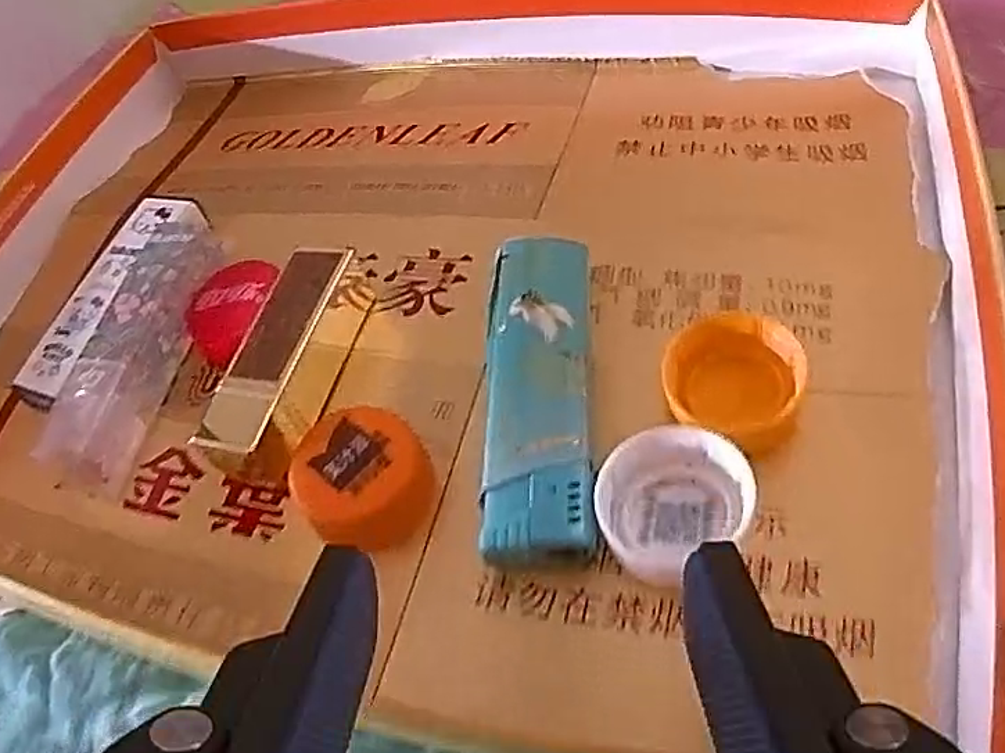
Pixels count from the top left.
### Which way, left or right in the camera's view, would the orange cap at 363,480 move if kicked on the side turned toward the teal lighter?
Left

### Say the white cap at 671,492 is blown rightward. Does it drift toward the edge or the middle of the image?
The edge

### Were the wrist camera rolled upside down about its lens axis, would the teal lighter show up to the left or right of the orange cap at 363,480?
Left

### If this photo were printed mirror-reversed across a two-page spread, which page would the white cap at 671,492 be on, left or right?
Left

